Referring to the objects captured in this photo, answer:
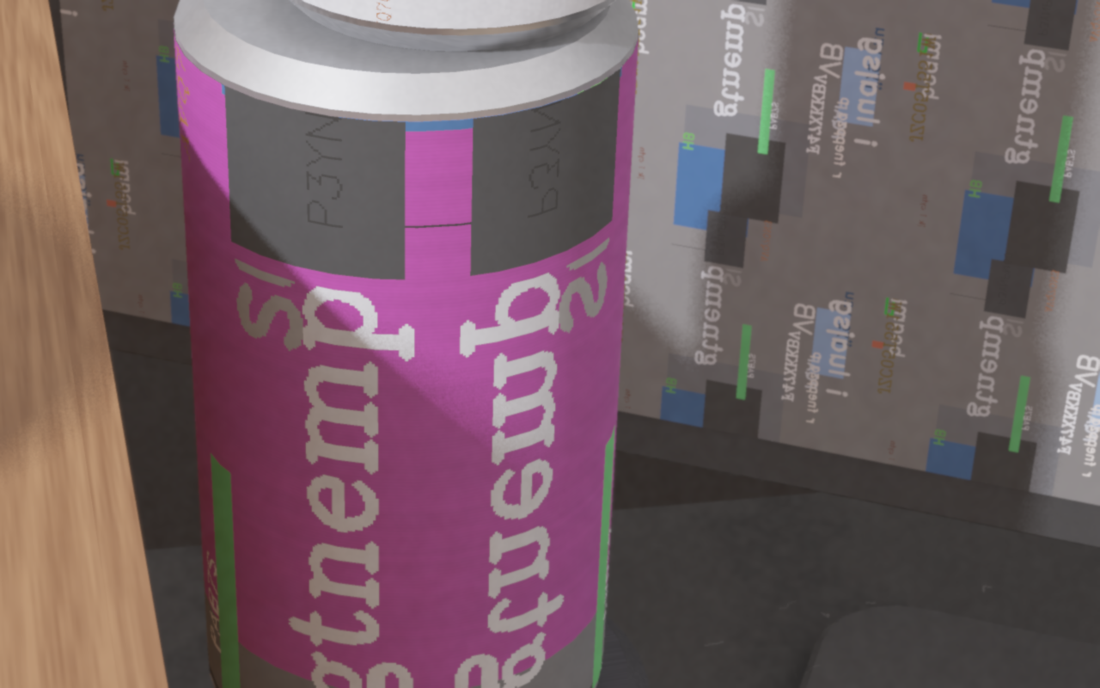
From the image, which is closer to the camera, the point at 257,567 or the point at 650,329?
the point at 257,567

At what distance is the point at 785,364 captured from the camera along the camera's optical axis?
19.82 inches

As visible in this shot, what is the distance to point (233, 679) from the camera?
1.196ft

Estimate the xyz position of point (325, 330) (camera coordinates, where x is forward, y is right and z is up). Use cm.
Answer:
(31.8, -3.1, 0.2)

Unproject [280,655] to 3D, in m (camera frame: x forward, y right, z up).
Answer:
(0.352, -0.041, -0.048)

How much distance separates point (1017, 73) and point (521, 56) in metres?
0.18

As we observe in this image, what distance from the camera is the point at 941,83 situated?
46.1 centimetres

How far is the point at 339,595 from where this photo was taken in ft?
1.12

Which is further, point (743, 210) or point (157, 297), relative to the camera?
point (157, 297)

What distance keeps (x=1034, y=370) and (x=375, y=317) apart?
0.696ft

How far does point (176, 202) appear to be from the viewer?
0.53 metres

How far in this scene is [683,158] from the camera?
487 mm

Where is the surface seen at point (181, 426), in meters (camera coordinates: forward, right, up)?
(0.838, -0.134, -0.030)

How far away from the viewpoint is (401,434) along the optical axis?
0.33 meters

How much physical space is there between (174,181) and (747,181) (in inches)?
5.35

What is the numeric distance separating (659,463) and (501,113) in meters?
0.59

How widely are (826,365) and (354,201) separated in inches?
8.40

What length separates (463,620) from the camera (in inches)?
13.54

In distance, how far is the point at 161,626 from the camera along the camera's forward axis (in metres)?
0.63

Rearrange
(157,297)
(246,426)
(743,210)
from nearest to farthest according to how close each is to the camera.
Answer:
(246,426), (743,210), (157,297)

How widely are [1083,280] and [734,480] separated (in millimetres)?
434

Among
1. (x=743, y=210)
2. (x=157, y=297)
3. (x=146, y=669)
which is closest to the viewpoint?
(x=146, y=669)
